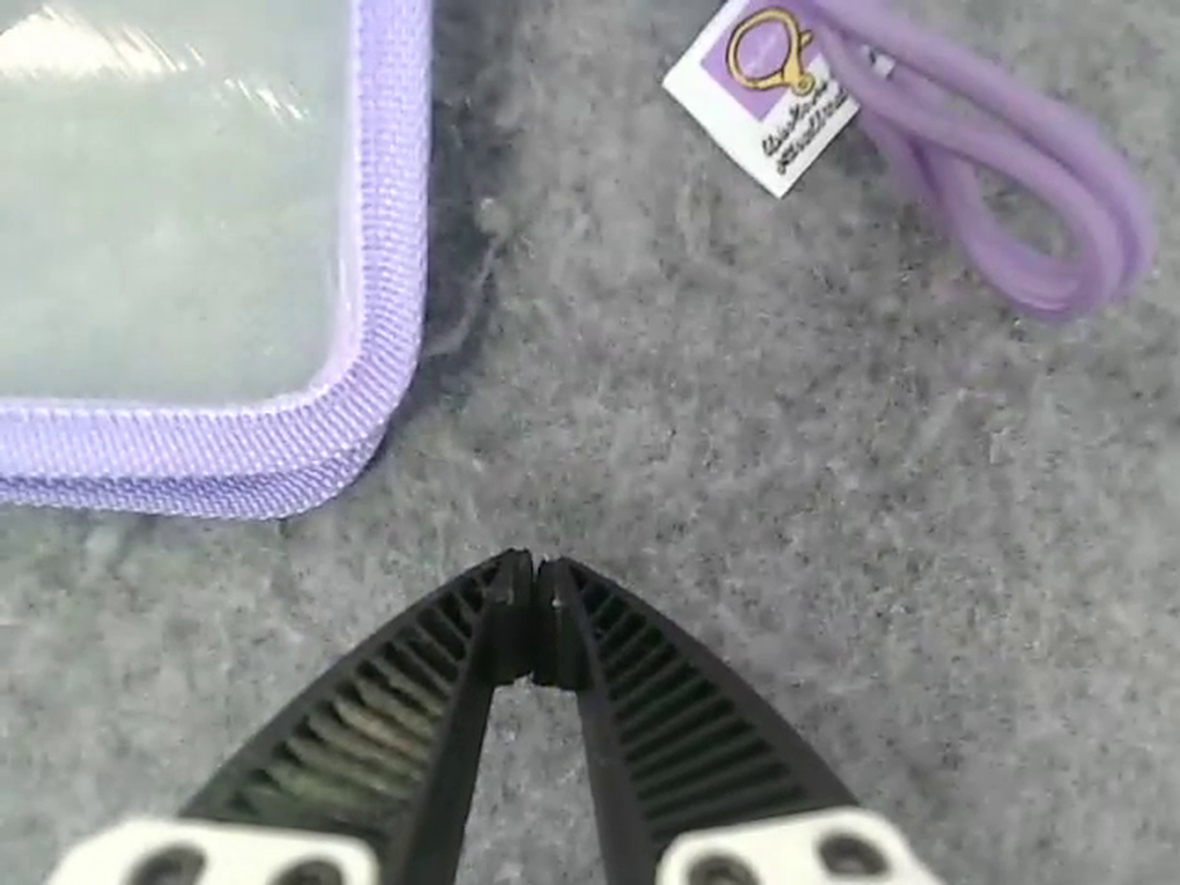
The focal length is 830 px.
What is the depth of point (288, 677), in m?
0.129
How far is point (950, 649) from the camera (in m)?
0.139
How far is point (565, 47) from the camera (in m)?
0.142
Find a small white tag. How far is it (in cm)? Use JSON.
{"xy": [756, 83], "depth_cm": 14.4}
